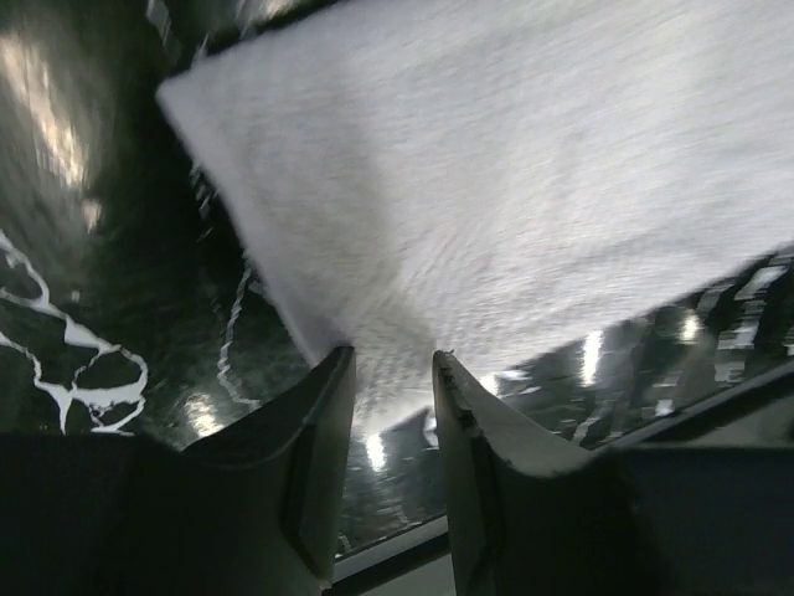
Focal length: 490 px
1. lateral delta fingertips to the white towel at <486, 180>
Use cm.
Right 2.7 centimeters
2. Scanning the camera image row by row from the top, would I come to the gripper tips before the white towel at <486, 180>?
No
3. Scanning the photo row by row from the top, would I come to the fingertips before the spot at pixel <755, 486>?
Yes
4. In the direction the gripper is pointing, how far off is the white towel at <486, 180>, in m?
0.035 meters
